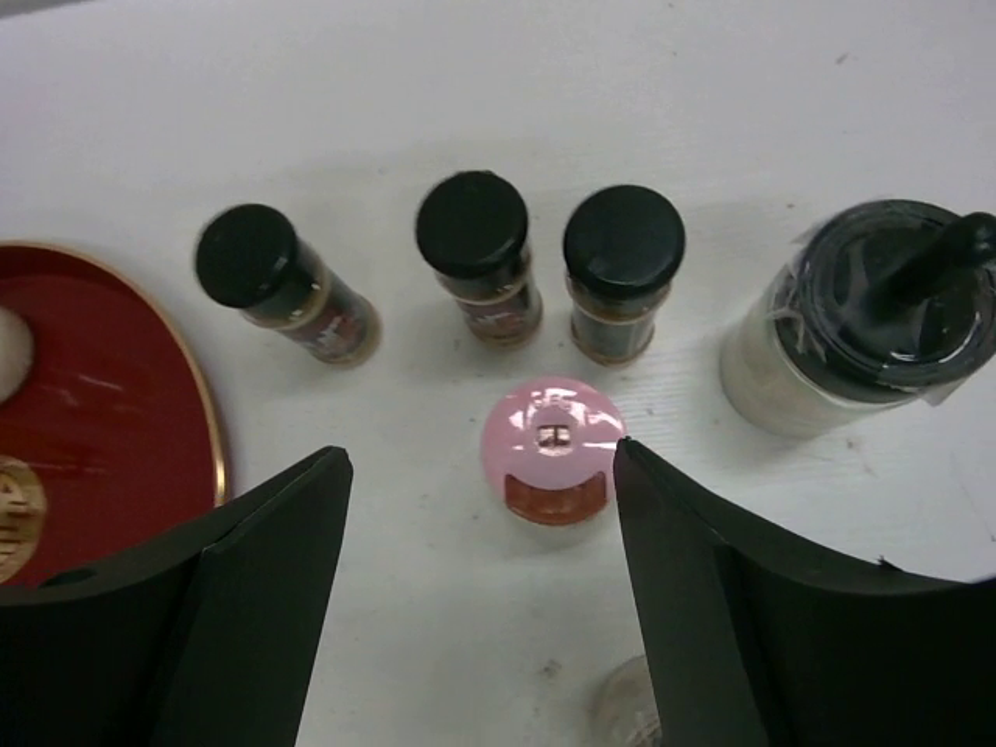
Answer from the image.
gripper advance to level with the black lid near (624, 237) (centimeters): 9
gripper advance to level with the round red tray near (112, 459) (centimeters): 9
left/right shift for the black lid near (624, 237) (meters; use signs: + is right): 0.05
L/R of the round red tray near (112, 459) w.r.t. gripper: left
